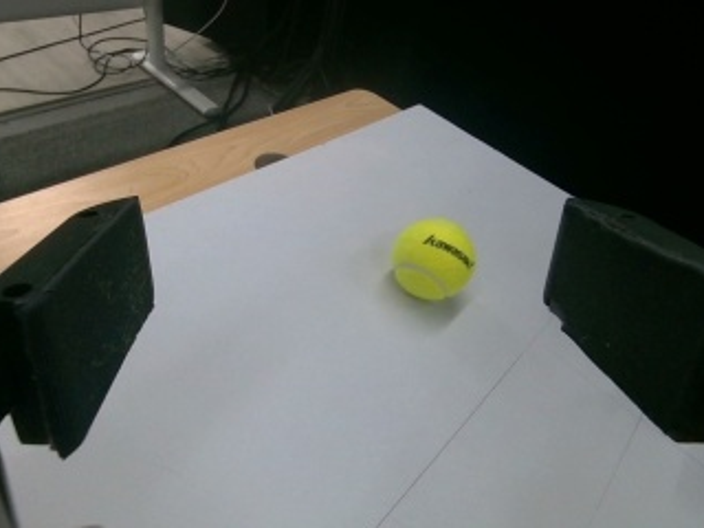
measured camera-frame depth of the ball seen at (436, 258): 36.8 centimeters
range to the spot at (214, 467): 27.3 centimeters
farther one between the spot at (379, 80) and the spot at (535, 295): The spot at (379, 80)
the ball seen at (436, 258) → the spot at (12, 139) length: 162.3 centimeters
